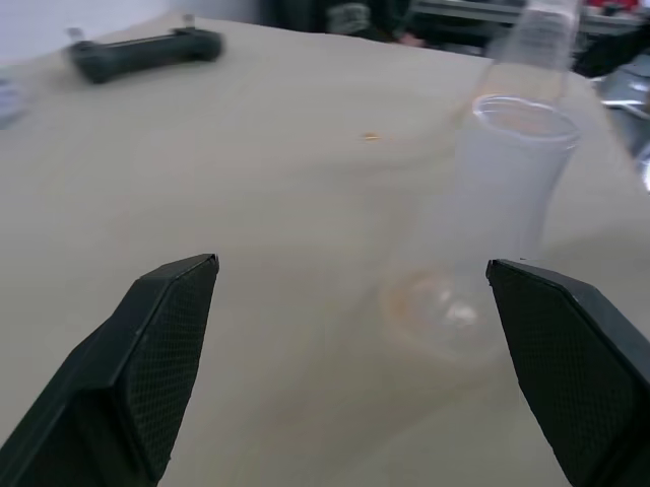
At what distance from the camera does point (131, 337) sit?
0.200ft

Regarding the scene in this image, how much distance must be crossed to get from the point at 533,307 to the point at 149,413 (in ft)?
0.241

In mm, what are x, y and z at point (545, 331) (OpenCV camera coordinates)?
(43, 16, 76)

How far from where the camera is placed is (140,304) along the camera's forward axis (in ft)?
0.224

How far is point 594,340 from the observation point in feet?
0.208

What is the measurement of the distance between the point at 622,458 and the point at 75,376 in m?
0.081

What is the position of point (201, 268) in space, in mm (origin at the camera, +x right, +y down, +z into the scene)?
(-27, 5, 90)

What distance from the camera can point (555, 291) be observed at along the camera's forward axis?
0.243 ft

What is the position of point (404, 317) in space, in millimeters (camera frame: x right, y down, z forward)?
(52, 45, 252)

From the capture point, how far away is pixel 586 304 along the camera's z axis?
0.224ft

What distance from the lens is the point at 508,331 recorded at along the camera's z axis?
91mm

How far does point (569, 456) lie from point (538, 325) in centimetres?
2.3

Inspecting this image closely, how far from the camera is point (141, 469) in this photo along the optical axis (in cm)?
6.4

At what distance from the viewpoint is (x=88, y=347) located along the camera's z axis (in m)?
0.061

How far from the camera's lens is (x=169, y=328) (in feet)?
0.229

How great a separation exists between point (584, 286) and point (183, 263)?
82 millimetres
